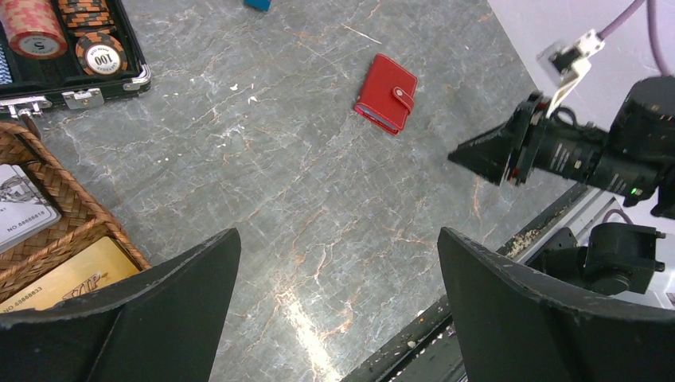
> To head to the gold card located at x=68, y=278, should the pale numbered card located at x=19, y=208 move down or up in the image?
down
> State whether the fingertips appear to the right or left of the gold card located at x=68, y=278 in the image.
right
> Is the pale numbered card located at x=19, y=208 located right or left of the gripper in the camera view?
left
